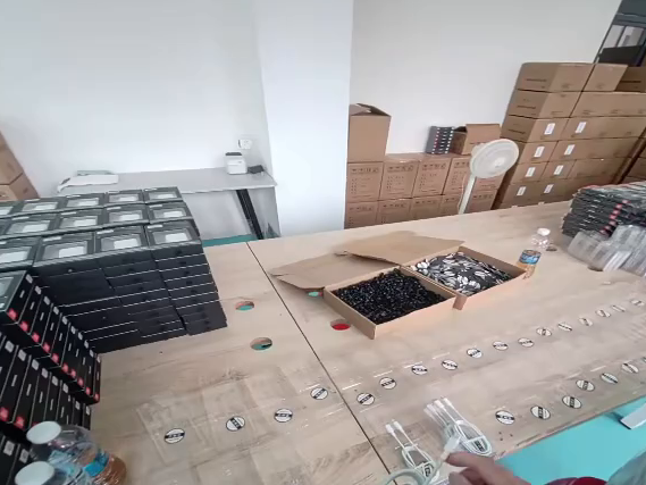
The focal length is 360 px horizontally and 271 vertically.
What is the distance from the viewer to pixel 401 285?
106.6 centimetres

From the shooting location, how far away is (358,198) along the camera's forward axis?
289.1 centimetres

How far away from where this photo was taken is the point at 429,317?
0.953m

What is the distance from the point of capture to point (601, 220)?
138.2 centimetres

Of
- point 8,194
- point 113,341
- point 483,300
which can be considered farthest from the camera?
point 8,194

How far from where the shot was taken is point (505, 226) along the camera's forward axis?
1.601m

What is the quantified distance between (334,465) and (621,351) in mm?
793

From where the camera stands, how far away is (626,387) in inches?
28.45

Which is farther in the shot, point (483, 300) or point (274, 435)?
point (483, 300)

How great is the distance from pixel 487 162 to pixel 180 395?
2318mm

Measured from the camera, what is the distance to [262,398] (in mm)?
696

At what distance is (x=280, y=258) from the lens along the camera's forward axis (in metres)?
1.339

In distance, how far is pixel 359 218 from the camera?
10.056 ft

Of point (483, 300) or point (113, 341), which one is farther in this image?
point (483, 300)

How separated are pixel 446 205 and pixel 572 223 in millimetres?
1621

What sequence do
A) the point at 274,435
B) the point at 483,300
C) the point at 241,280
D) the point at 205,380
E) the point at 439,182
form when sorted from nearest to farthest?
the point at 274,435, the point at 205,380, the point at 483,300, the point at 241,280, the point at 439,182

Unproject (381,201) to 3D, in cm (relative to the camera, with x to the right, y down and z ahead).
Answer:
(47.3, -41.7, 297.2)

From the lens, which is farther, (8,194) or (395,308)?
(8,194)

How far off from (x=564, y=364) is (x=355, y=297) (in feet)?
1.823

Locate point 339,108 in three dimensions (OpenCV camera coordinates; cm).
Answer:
(10.7, -104.1, 236.9)

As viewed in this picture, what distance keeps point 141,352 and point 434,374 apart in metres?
0.706

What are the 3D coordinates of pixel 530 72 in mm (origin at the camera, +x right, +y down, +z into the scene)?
(1543, -1641, 2917)

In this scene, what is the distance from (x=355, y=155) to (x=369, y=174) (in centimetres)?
23.3
